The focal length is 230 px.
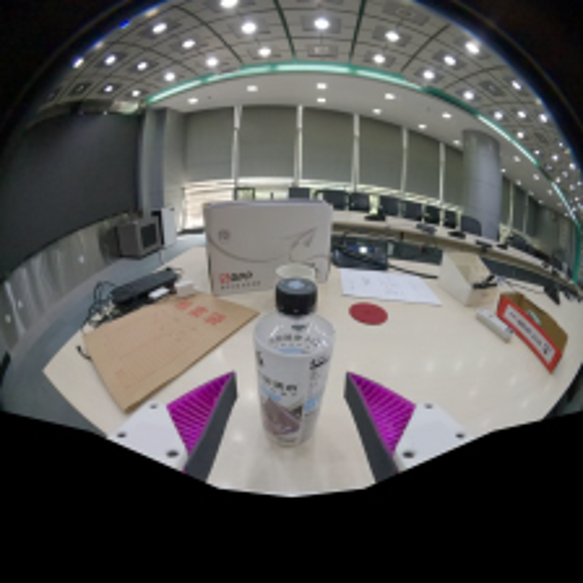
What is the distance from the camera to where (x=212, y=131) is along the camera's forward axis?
13.231ft

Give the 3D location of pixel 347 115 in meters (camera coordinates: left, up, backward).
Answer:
(-1.298, 4.154, -4.084)

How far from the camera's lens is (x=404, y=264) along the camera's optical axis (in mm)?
851

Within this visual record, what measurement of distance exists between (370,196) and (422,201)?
1.623 metres

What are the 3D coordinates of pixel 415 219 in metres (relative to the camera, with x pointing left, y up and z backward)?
(-2.990, 1.722, -4.802)

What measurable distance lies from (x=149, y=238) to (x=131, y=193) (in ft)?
3.661

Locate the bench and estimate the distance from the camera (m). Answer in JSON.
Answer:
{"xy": [456, 378], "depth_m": 0.298}

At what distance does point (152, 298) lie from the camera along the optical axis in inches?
19.16

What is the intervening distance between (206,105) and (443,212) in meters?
6.521

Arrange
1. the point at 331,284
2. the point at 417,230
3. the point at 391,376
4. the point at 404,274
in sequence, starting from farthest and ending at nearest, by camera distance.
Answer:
1. the point at 417,230
2. the point at 404,274
3. the point at 331,284
4. the point at 391,376

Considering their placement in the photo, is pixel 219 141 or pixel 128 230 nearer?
pixel 128 230

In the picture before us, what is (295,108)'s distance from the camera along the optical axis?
3.964 metres

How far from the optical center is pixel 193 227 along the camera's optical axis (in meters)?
4.782

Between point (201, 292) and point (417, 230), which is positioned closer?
point (201, 292)

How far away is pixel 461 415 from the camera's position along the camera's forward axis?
22.6cm

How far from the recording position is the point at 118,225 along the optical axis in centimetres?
298.4

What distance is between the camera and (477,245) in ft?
5.498

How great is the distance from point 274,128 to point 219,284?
515.4 cm

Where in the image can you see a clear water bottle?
[292, 370]
